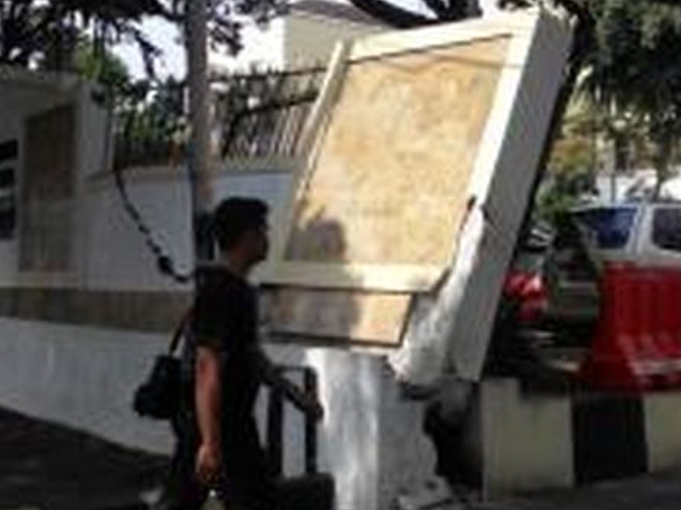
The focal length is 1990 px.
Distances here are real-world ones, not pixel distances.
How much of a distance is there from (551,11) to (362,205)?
160cm

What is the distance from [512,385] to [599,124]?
45791 mm

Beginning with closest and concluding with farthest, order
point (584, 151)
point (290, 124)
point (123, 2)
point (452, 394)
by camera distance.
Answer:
point (452, 394), point (290, 124), point (123, 2), point (584, 151)

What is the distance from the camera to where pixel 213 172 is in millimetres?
11971

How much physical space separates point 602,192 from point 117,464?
51.1m

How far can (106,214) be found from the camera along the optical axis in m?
14.8

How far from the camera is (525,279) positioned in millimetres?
19632

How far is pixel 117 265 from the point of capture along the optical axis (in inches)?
569

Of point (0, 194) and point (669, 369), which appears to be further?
point (0, 194)

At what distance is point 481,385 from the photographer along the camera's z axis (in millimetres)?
10797

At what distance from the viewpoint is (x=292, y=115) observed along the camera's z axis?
42.9ft

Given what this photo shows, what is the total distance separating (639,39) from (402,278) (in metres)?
28.1

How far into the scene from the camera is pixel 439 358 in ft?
35.4

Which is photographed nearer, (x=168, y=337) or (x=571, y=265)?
(x=168, y=337)

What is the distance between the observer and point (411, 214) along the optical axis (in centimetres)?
1142

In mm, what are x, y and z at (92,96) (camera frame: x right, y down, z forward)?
(-1905, -1215, 15325)

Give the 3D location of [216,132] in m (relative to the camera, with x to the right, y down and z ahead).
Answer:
(-0.84, -0.83, 13.51)

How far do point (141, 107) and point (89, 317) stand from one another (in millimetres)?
1612

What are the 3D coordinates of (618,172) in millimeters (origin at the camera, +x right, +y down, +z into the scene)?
(8630, -2555, 61790)

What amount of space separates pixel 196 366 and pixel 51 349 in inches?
327

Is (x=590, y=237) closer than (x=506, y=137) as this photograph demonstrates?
No

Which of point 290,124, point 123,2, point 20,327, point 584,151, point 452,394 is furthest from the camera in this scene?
point 584,151

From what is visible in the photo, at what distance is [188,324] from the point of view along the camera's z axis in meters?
7.72
